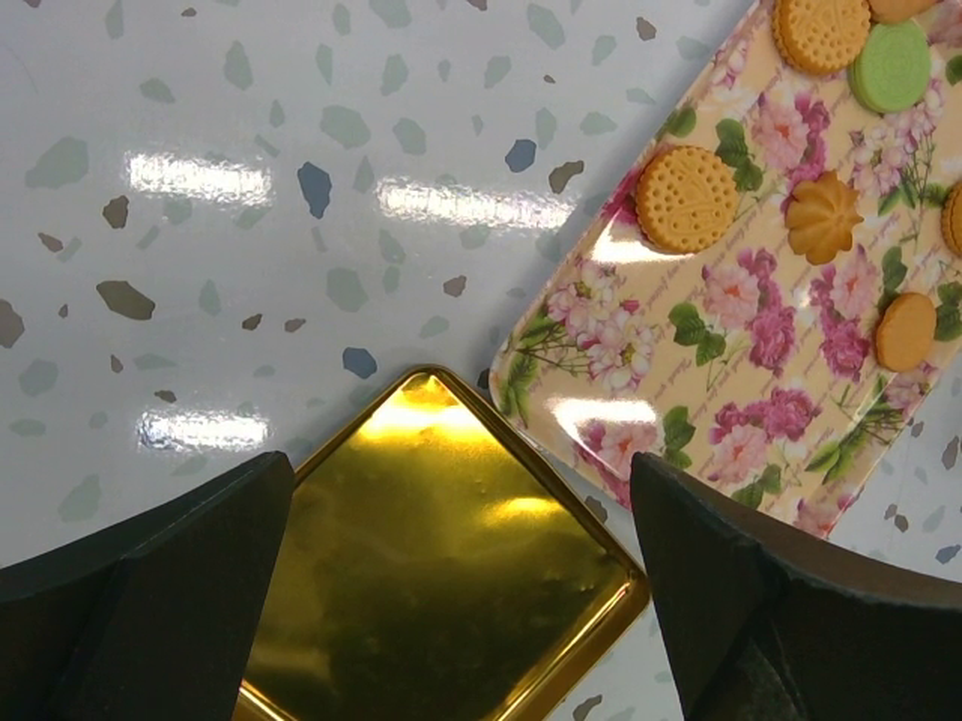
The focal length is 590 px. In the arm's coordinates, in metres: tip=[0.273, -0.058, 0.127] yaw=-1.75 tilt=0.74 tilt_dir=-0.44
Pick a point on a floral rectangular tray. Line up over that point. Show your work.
Floral rectangular tray: pixel (723, 359)
Spot straight below the gripper: (408, 386)
Gap right in the image ≈ 0.157 m
Gap up in the image ≈ 0.008 m
Image right, in the arm's axes = (cos(yaw), sin(yaw)) = (cos(-1.75), sin(-1.75)) = (-0.178, -0.984)
Image up, in the arm's axes = (-sin(yaw), cos(yaw)) = (0.984, -0.178)
Move = gap right × image right + gap up × image up = 0.157 × (-0.178, -0.984) + 0.008 × (0.984, -0.178) = (-0.020, -0.156) m
Target = tip + move = (0.273, -0.058) + (-0.020, -0.156) = (0.253, -0.214) m
Distance to move = √((-0.020)² + (-0.156)²) = 0.157 m
Lined up before moving (within 0.02 m)? 0.157 ≥ 0.02, so no
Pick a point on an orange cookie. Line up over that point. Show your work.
Orange cookie: pixel (907, 329)
Spot straight below the gripper: (408, 386)
Gap right in the image ≈ 0.265 m
Gap up in the image ≈ 0.023 m
Image right, in the arm's axes = (cos(yaw), sin(yaw)) = (cos(-1.75), sin(-1.75)) = (-0.178, -0.984)
Image up, in the arm's axes = (-sin(yaw), cos(yaw)) = (0.984, -0.178)
Move = gap right × image right + gap up × image up = 0.265 × (-0.178, -0.984) + 0.023 × (0.984, -0.178) = (-0.025, -0.265) m
Target = tip + move = (0.273, -0.058) + (-0.025, -0.265) = (0.248, -0.323) m
Distance to move = √((-0.025)² + (-0.265)²) = 0.266 m
Lined up before moving (within 0.02 m)? 0.266 ≥ 0.02, so no
